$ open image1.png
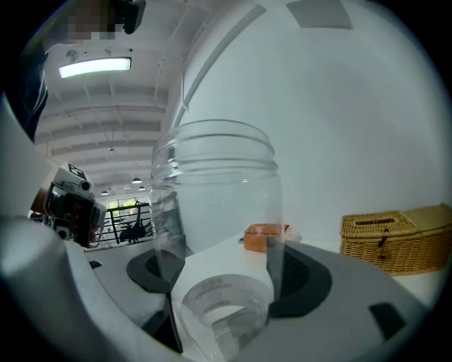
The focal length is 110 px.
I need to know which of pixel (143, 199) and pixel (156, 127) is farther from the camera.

pixel (143, 199)

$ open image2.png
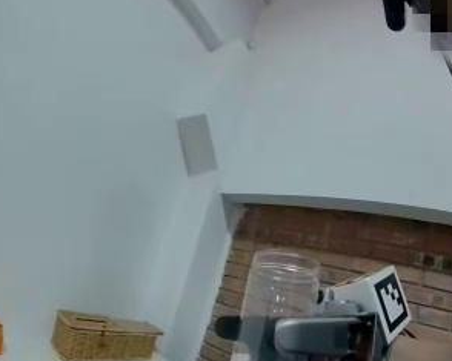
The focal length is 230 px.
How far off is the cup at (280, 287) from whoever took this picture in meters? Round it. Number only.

0.2

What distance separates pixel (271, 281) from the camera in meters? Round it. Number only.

0.2

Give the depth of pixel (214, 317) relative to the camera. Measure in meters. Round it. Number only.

0.8

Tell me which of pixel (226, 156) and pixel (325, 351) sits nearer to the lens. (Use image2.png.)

pixel (325, 351)

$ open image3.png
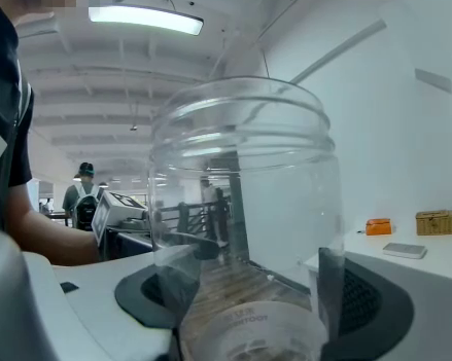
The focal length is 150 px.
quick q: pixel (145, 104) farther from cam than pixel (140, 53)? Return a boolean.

True

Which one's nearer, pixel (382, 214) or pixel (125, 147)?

pixel (382, 214)

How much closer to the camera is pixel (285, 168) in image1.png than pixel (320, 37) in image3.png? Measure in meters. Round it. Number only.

0.5

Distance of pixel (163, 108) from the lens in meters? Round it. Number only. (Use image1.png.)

2.2

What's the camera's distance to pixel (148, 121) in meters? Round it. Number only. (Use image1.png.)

2.8

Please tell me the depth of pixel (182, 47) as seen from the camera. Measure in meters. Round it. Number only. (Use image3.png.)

2.1

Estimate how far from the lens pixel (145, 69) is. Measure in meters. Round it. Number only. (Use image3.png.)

2.3

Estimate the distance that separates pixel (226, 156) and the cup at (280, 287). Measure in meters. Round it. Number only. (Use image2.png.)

0.8

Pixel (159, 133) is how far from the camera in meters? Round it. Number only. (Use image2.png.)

0.9

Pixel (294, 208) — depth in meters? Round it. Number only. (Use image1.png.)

0.4

